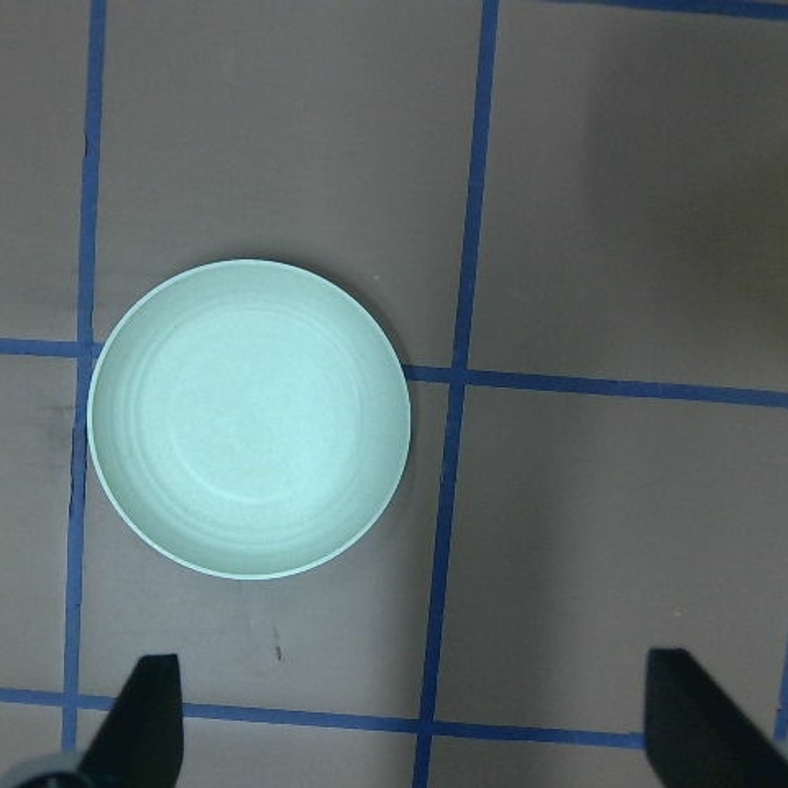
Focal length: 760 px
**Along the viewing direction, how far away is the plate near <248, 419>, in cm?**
Around 49.2 centimeters.

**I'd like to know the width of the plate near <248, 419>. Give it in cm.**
Around 19.9 centimeters.

